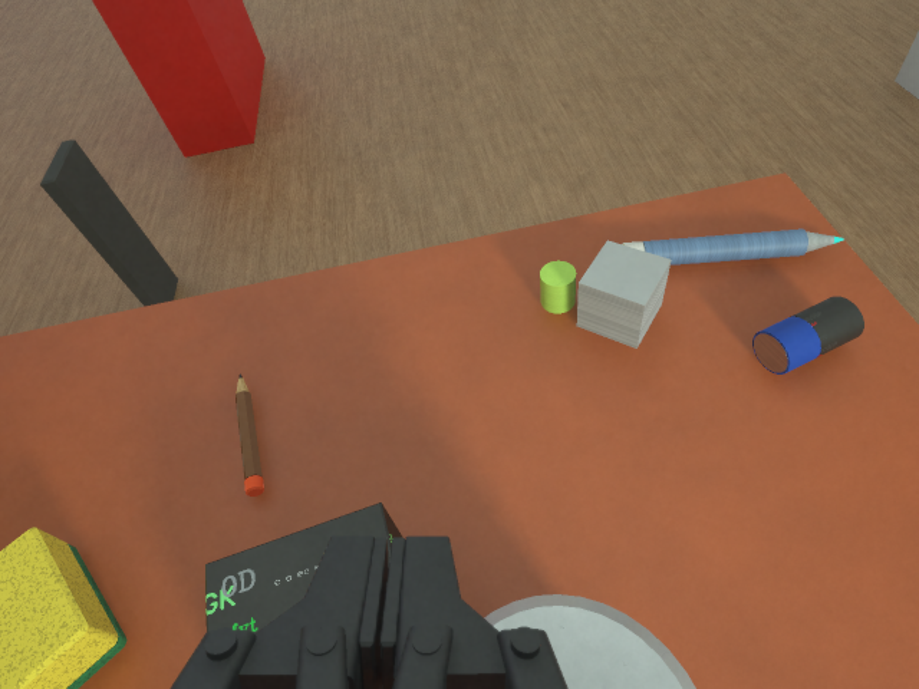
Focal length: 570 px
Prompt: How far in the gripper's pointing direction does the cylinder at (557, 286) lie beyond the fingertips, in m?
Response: around 0.242 metres

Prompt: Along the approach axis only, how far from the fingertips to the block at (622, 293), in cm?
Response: around 21.3 centimetres

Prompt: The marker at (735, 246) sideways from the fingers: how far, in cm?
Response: right 19.4 centimetres

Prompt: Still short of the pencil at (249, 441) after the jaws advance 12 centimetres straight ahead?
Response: yes

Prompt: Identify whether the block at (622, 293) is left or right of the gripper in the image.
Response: right

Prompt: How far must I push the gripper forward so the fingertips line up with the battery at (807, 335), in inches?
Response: around 7.3 inches

